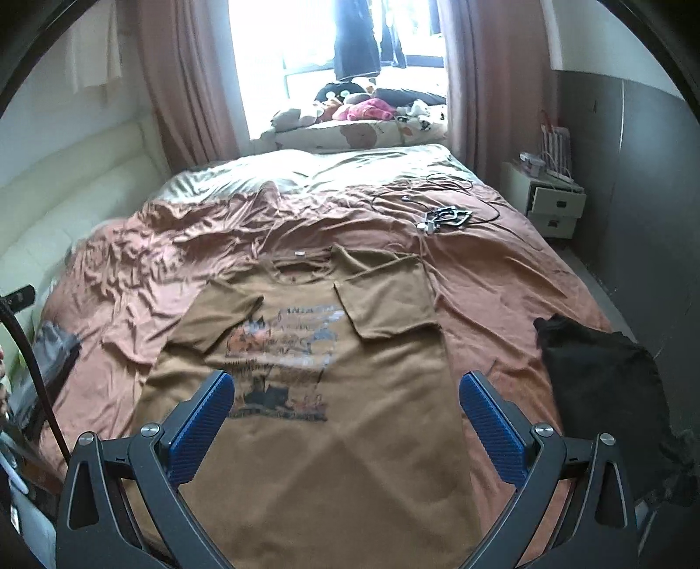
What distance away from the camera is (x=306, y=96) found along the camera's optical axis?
1.92 metres

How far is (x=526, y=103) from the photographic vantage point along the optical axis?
1028 mm

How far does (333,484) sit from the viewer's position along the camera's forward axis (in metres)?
0.25

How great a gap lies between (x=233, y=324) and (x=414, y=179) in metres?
0.81

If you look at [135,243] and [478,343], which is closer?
[478,343]

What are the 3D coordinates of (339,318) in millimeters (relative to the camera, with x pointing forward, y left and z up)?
(463, 10, -42)

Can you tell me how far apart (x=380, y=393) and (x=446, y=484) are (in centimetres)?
14.8

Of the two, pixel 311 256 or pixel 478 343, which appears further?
pixel 311 256

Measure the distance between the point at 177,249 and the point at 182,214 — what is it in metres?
0.23

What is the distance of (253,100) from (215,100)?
0.28 meters

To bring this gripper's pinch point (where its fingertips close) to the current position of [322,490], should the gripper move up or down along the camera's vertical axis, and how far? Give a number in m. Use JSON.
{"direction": "down", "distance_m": 0.183}

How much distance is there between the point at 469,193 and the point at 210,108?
149.4 centimetres

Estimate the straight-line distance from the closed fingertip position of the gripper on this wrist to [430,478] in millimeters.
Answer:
221

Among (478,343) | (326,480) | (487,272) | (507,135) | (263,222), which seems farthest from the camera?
(507,135)

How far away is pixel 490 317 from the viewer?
1.384 ft

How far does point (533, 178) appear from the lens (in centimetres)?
102.9

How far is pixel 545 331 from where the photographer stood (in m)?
0.35

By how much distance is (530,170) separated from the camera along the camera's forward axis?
1041 millimetres

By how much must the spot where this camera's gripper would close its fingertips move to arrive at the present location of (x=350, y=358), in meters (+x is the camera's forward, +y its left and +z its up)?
(0.264, -0.006, -0.058)

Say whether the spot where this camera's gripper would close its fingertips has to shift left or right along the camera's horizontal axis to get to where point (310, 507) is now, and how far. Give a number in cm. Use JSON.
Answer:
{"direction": "left", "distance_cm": 3.9}

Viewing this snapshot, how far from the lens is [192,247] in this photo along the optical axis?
0.72m

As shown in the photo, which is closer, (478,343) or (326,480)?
(326,480)

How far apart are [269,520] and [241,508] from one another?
0.125ft

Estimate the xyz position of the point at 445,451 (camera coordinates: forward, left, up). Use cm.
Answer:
(26.3, -11.5, -18.2)

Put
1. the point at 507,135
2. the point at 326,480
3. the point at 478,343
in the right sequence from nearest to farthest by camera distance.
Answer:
1. the point at 326,480
2. the point at 478,343
3. the point at 507,135

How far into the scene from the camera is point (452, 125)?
4.011 feet

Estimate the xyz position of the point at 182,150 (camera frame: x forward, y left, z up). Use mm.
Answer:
(1363, 1057, 928)
